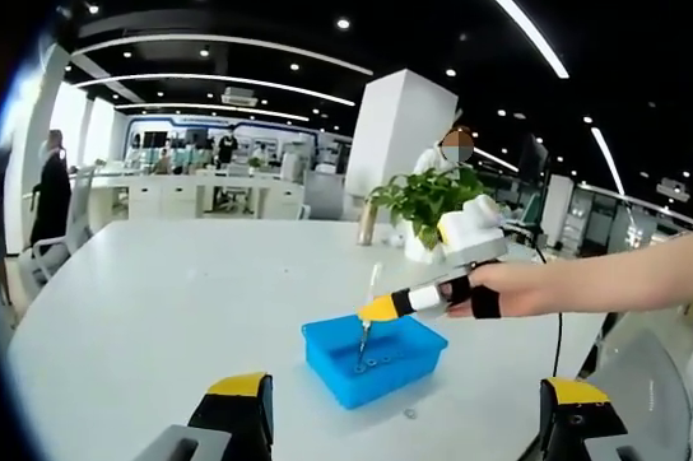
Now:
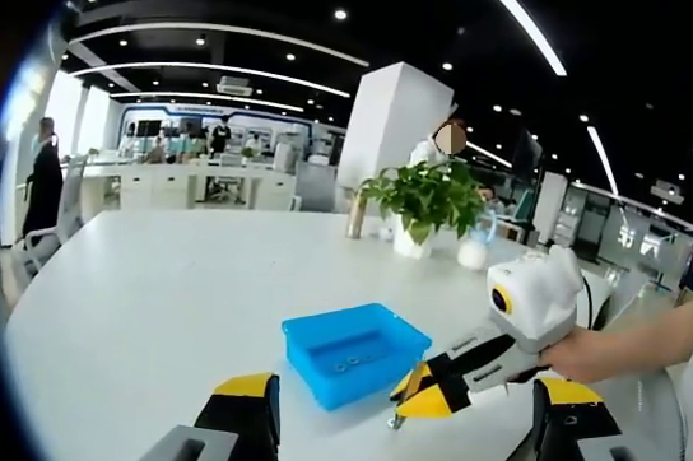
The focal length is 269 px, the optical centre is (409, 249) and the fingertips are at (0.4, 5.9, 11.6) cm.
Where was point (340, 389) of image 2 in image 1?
[360, 389]
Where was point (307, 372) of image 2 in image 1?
[327, 373]
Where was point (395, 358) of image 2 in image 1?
[412, 359]
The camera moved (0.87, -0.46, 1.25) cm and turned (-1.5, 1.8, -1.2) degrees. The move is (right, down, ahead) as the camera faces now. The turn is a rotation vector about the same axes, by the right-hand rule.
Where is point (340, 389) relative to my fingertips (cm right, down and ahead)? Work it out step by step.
Same point in image 1: (360, 389)
Lens distortion: too large to triangulate
Depth ≈ 25.2 cm
Right of the camera ≈ -7.3 cm
Down from the camera ≈ 14.8 cm
Offset = (right, down, depth) - fingertips = (-7.3, 14.8, 25.2) - (0.4, 5.9, 11.6) = (-7.7, 8.9, 13.6) cm
Would closing now pinch that exact spot? no
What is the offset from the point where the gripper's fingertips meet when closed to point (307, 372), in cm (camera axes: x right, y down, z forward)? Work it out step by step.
Same point in image 1: (327, 373)
Lens distortion: too large to triangulate
Depth ≈ 26.9 cm
Right of the camera ≈ -11.7 cm
Down from the camera ≈ 14.0 cm
Offset = (right, down, depth) - fingertips = (-11.7, 14.0, 26.9) - (0.4, 5.9, 11.6) = (-12.1, 8.1, 15.3) cm
Would closing now pinch that exact spot? no
